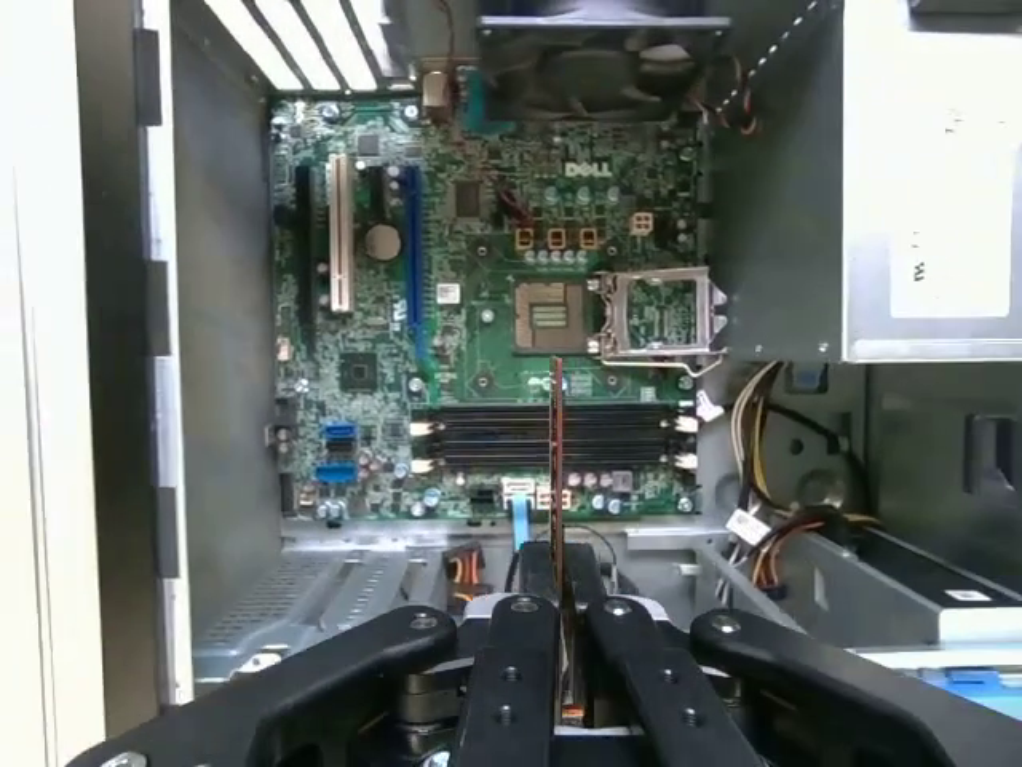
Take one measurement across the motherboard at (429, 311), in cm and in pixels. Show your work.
True size ≈ 24.6 cm
Opposite edges: (275, 310), (711, 315)
Size in the image = √((711 - 275)² + (315 - 310)²) = 436 px
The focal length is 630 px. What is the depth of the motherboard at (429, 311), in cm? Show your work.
Depth = focal length × true size / size in the image = 630 × 24.6 / 436 = 35.5 cm
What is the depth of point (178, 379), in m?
0.214
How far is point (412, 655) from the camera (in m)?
0.102
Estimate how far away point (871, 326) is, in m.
0.227
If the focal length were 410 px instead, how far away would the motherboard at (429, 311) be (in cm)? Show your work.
Depth = focal length × true size / size in the image = 410 × 24.6 / 436 = 23.1 cm
